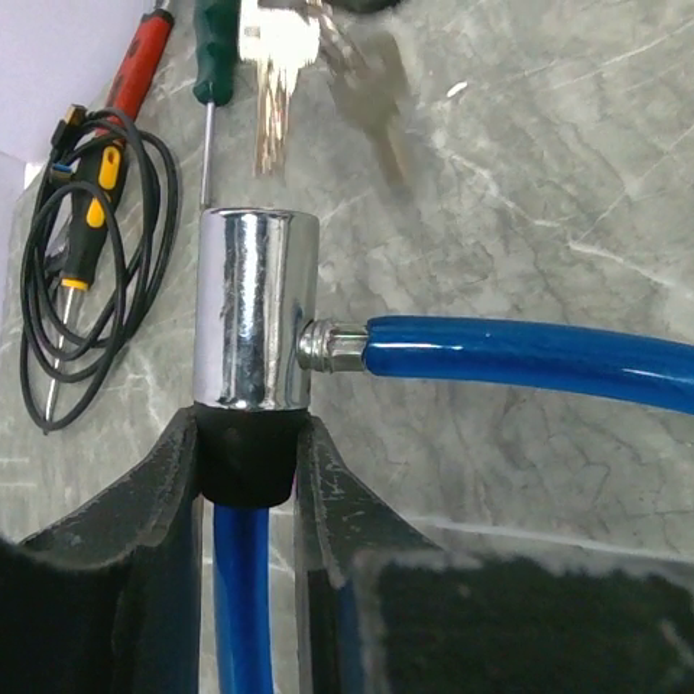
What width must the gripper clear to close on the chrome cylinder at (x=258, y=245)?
2.3 cm

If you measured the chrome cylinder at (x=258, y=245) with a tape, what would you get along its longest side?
3.9 cm

